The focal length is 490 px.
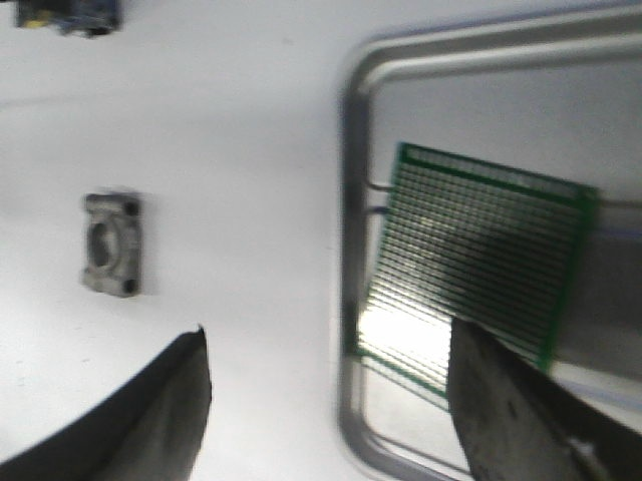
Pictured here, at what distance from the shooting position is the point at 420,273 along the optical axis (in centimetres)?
16.5

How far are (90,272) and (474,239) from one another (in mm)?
209

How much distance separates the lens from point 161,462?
8.7cm

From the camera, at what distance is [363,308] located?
7.02 inches

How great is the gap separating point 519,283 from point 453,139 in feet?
0.157

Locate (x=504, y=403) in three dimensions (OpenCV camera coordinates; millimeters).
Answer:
(32, 30, 85)

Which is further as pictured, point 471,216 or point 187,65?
point 187,65

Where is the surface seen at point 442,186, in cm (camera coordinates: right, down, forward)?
(4.0, -1.4, 15.8)

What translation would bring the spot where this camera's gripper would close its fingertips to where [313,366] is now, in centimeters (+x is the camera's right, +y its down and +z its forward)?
(-0.5, 2.3, 8.1)

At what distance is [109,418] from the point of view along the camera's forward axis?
0.258ft

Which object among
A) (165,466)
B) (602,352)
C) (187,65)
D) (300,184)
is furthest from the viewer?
(187,65)

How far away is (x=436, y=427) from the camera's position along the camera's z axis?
6.50 inches

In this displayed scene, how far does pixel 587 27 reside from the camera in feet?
0.426

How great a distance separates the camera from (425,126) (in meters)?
0.161

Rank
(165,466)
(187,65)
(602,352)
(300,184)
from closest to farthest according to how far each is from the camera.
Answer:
(165,466) < (602,352) < (300,184) < (187,65)

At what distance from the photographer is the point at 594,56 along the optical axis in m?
0.132

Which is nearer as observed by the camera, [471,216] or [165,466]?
[165,466]

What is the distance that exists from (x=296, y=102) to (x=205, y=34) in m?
0.062

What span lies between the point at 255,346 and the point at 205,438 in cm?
6.0

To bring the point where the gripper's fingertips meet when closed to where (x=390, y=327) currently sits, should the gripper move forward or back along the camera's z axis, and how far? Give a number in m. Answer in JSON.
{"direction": "forward", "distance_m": 0.055}

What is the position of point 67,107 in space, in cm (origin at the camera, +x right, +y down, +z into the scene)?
(-14.8, -7.2, 29.5)

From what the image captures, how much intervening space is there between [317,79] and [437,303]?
94mm

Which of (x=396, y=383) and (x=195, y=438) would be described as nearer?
(x=195, y=438)

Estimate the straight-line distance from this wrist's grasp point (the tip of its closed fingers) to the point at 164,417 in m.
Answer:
0.042

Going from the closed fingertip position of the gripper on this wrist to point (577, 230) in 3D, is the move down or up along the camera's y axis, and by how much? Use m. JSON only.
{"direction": "up", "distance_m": 0.031}

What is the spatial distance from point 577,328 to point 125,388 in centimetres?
11.7

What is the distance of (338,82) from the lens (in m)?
0.182
